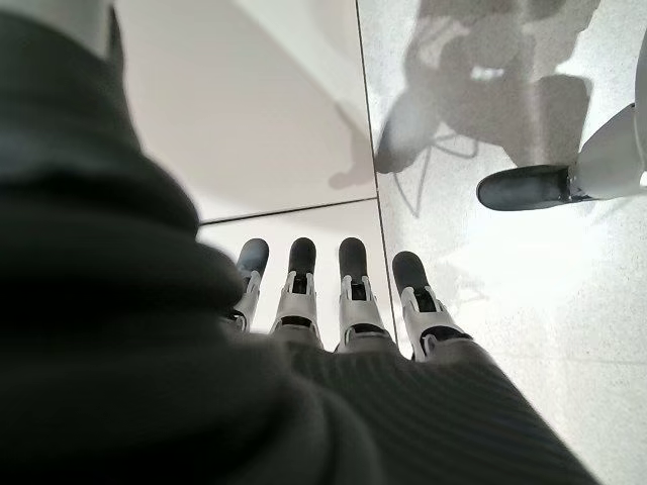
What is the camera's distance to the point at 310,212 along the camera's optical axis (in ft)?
0.917

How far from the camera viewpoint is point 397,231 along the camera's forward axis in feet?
1.643

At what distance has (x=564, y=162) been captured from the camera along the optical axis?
39.1 centimetres

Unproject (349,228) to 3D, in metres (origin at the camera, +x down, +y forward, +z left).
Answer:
(-0.021, 0.349, -0.061)

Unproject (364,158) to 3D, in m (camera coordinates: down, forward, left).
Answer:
(-0.120, 0.402, -0.091)

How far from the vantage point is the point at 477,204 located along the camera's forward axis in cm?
44.6

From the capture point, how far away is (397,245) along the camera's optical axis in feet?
1.652

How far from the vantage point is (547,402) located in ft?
1.452

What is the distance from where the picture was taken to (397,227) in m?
0.500

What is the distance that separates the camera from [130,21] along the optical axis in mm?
146

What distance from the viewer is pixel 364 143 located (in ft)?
1.331

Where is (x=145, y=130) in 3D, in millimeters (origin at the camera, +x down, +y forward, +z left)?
(-58, 150, 77)
